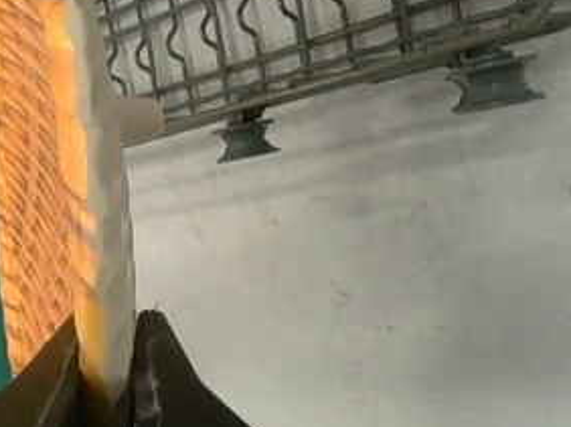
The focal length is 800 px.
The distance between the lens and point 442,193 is 405 millimeters.
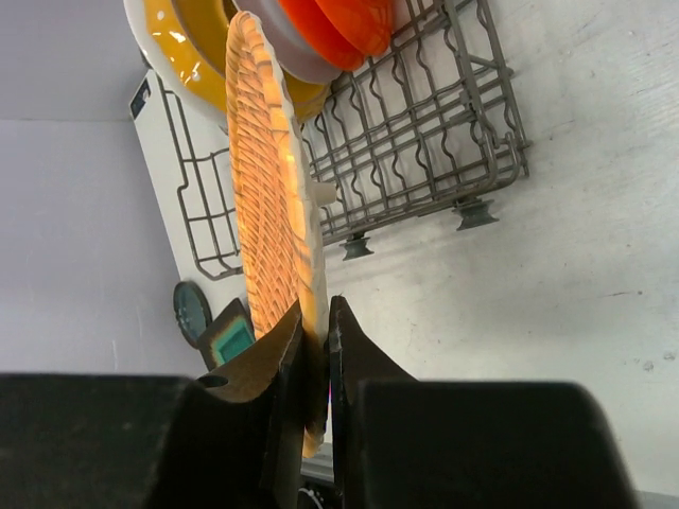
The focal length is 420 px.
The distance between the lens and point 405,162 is 412 millimeters.
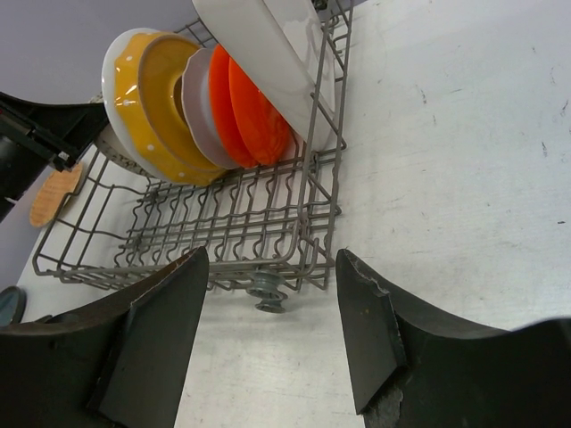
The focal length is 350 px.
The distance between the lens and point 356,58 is 469 millimeters.
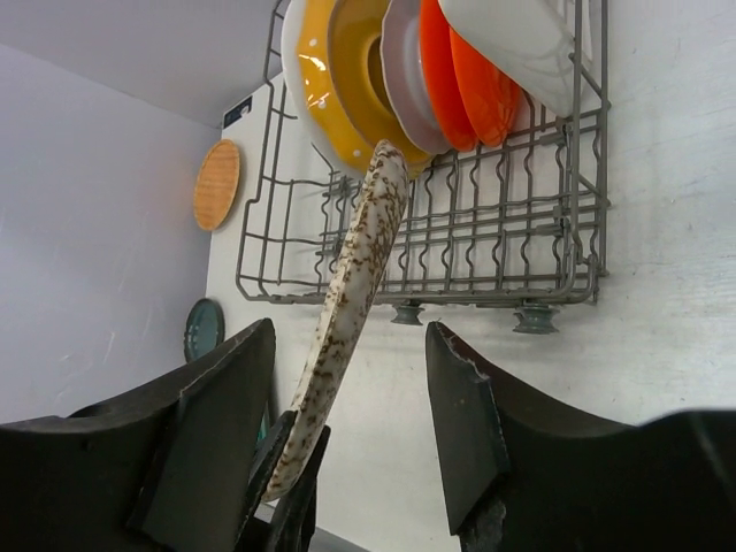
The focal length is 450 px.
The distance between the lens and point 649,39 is 365 millimeters.
